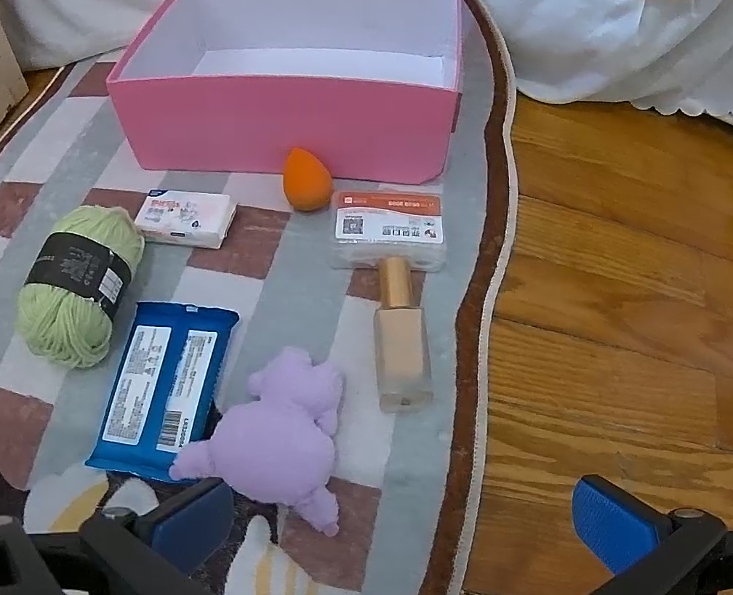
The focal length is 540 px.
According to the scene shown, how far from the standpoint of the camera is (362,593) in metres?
0.295

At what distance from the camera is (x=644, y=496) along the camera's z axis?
12.73 inches

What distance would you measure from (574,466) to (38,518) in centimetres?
37.9

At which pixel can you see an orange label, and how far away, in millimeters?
(390, 227), 395 millimeters

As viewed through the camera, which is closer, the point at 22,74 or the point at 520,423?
the point at 520,423

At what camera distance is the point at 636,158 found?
1.598 feet

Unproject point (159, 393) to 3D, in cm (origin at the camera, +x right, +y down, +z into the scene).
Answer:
(-14.2, 6.2, 34.5)

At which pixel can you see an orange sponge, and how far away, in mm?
(305, 178), 409 mm

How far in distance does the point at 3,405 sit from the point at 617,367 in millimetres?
476

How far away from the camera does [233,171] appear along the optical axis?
1.445 feet

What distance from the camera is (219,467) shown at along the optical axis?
11.93 inches

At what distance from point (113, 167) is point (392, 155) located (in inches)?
10.68

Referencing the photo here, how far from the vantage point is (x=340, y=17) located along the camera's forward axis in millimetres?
491

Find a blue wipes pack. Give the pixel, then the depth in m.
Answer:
[163,383], 0.350 m

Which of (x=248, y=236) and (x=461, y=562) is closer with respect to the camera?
(x=461, y=562)

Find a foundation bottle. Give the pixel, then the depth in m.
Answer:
(400,336), 0.365 m

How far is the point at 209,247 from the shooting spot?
0.416 metres

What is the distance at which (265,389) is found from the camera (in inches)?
13.80

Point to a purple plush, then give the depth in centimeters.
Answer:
(281, 438), 32.1 centimeters

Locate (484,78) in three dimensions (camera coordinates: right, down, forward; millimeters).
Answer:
(111, -218, 491)

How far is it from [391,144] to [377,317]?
12.9 cm

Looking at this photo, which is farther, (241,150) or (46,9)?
(46,9)

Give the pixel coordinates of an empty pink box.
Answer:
(291, 119)
